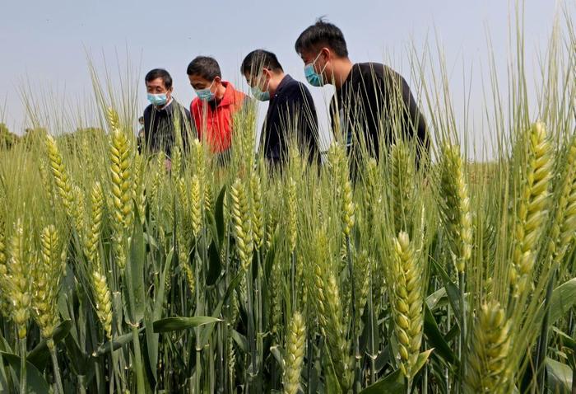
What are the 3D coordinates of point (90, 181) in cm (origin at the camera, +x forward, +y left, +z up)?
(133, 54, 4)

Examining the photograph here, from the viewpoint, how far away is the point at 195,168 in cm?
151

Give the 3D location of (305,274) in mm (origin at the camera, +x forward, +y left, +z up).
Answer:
(1005, -36, -159)

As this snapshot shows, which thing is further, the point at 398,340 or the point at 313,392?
the point at 313,392

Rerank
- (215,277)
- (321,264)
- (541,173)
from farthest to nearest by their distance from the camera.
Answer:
(215,277) → (321,264) → (541,173)

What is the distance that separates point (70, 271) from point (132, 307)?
48 cm

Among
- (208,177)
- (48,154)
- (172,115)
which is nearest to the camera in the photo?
(48,154)

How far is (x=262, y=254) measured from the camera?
1370mm

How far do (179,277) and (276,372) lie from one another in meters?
0.47

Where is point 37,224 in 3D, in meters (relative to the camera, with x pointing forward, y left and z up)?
(1.11, 0.57, -0.06)

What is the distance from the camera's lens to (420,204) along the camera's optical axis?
1.01m

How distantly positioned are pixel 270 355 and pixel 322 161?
54 cm

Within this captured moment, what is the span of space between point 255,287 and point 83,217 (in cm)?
55

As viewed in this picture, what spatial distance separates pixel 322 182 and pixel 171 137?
1.34 m

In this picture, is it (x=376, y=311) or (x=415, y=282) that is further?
(x=376, y=311)

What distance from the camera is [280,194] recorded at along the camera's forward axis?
147cm

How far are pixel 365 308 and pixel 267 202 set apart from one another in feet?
1.74

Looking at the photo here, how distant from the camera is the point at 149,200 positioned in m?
1.69

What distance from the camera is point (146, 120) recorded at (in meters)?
4.52

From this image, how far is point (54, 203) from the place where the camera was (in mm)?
1192

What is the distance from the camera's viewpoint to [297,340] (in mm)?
830

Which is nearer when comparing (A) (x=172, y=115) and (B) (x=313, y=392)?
(B) (x=313, y=392)

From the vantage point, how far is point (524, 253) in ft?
2.11
